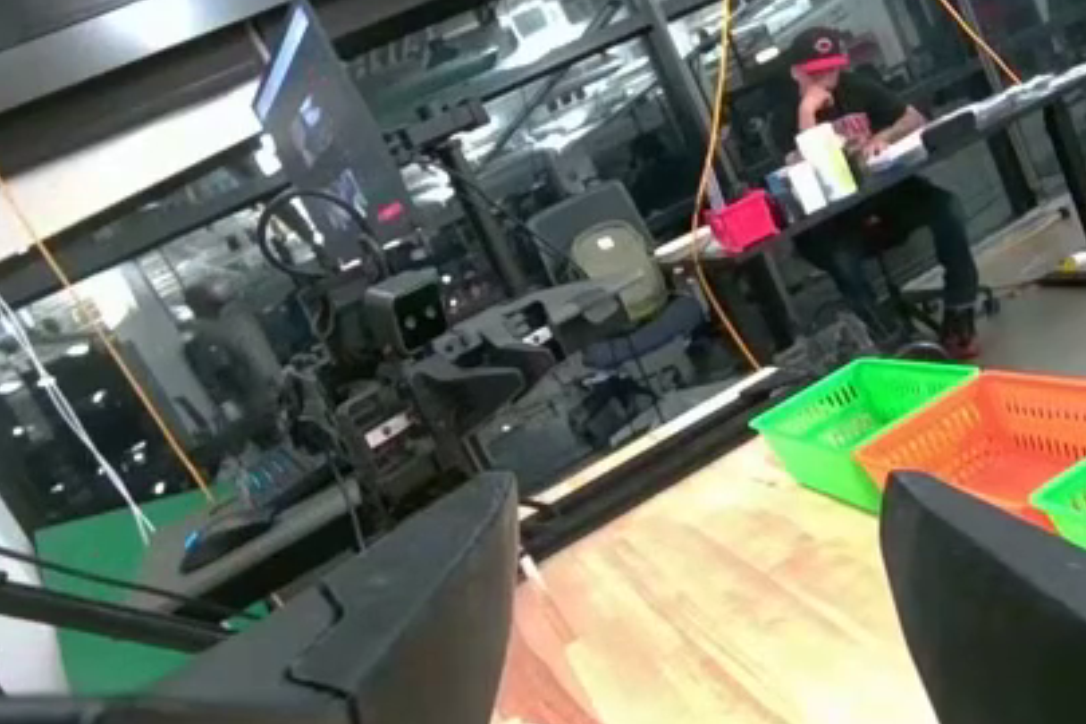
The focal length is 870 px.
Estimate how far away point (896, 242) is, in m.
3.316
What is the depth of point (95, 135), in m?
2.849
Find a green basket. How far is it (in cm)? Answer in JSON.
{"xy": [848, 408], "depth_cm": 70.2}
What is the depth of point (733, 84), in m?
3.639
